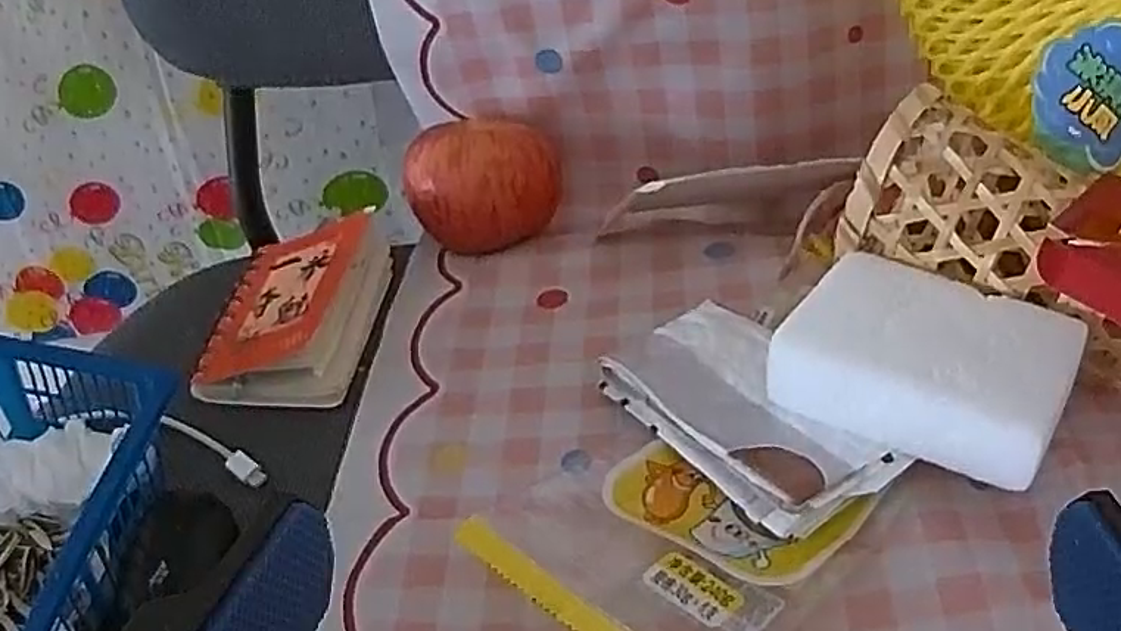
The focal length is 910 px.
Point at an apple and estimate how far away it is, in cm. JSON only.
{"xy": [482, 180], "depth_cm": 43.8}
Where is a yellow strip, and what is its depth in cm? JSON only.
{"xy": [589, 619], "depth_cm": 25.8}
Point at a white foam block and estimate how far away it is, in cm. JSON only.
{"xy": [921, 384], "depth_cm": 29.2}
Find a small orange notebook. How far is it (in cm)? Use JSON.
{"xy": [295, 311], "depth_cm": 38.2}
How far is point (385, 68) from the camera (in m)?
0.460
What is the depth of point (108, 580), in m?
0.263
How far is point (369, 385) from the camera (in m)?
0.383
